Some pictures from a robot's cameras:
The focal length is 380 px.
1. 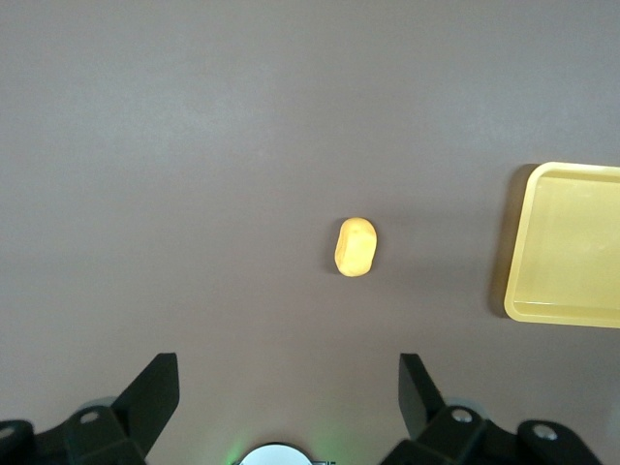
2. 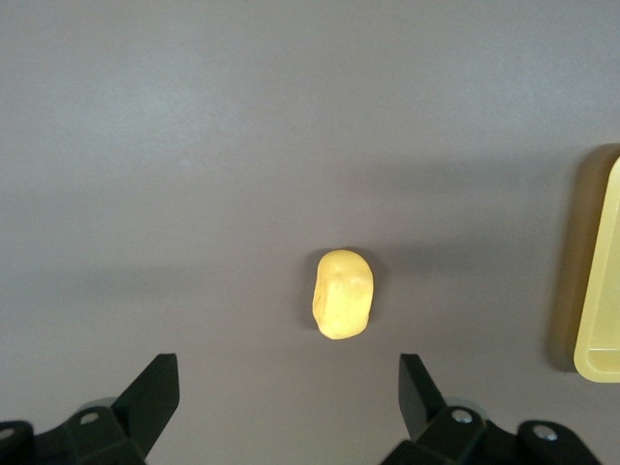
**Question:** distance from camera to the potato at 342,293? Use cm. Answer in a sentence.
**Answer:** Its depth is about 35.3 cm.

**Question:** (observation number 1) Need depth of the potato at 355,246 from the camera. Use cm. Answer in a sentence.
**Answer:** The potato at 355,246 sits about 56.2 cm away.

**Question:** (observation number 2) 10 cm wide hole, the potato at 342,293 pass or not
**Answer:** yes

